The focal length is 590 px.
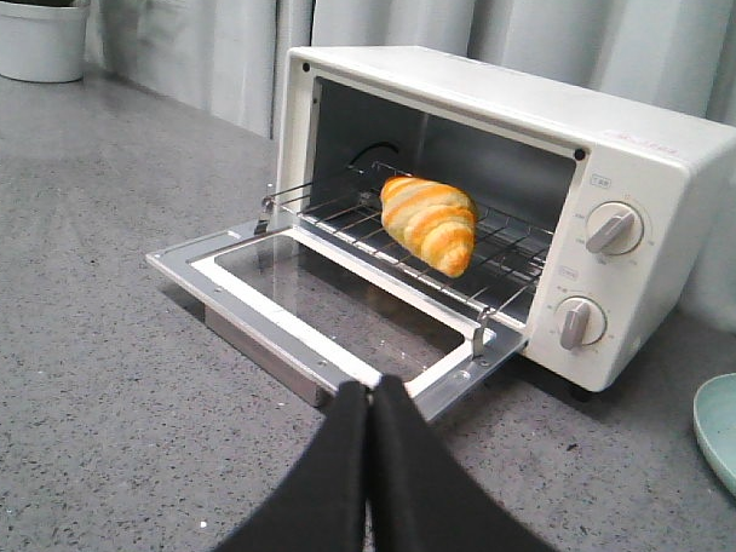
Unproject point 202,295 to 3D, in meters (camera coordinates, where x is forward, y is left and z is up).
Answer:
(0.465, 0.129, -0.015)

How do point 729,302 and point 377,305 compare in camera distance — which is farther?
point 729,302

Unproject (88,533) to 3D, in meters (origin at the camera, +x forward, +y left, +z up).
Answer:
(0.311, 0.143, -0.132)

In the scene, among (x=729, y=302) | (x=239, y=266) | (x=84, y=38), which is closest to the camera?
(x=239, y=266)

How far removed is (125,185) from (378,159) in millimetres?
303

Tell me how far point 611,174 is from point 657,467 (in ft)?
0.68

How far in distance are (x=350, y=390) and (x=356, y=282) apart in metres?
0.48

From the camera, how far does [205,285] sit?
0.48 metres

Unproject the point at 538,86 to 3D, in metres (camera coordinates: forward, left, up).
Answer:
(0.556, -0.160, 0.179)

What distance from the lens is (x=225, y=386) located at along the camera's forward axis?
426 mm

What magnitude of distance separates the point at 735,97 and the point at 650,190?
0.32 metres

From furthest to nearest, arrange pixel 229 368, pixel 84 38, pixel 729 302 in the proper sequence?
1. pixel 84 38
2. pixel 729 302
3. pixel 229 368

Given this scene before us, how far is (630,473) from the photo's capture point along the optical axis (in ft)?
1.35

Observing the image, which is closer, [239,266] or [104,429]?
[104,429]

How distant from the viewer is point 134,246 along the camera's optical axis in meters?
0.58

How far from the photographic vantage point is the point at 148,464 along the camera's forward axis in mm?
356

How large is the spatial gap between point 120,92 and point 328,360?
87.6cm

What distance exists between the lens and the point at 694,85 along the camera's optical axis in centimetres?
58.7

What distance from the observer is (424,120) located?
705mm

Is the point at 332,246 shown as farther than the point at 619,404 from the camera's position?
Yes

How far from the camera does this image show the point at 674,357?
55.6cm

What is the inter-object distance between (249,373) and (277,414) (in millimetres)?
48

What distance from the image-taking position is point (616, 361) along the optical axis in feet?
1.41
